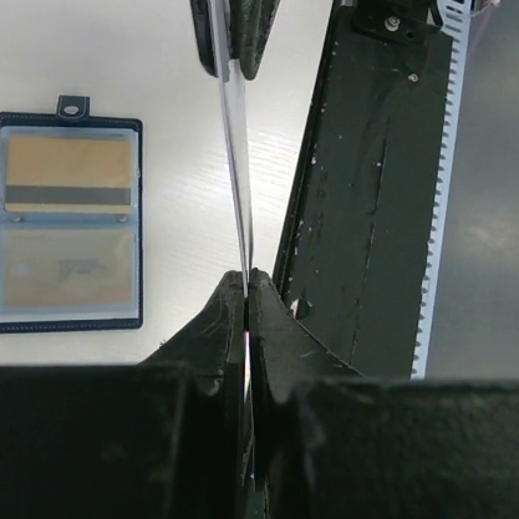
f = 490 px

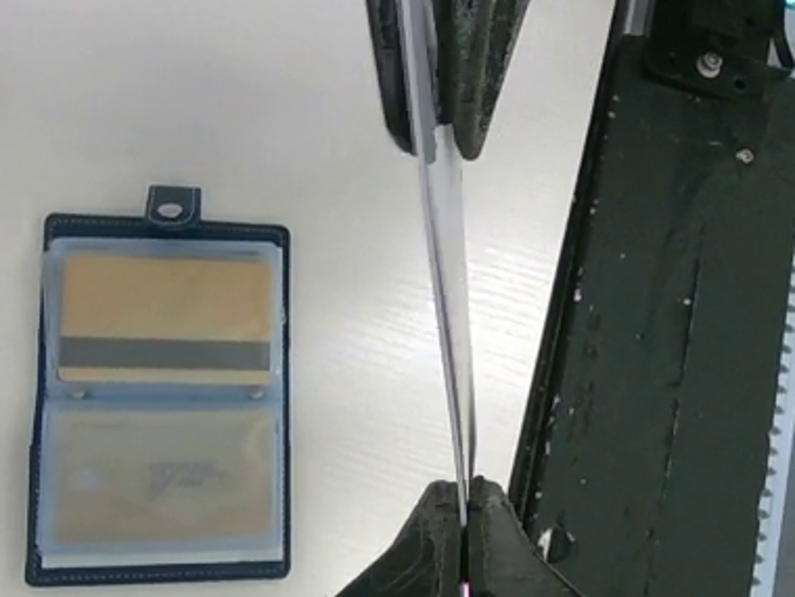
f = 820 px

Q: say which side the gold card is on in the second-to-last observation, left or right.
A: Left
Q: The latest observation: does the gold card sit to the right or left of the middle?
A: Left
